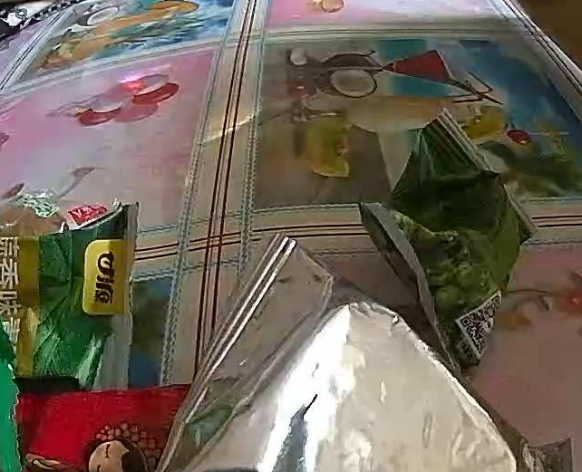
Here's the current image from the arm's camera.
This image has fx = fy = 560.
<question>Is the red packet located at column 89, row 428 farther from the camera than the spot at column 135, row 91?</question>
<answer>No.</answer>
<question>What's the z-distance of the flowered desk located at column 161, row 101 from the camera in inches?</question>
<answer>9.4 in.</answer>
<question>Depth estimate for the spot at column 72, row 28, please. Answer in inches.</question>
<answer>13.5 in.</answer>
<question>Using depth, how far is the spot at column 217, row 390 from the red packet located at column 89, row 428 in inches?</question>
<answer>1.4 in.</answer>
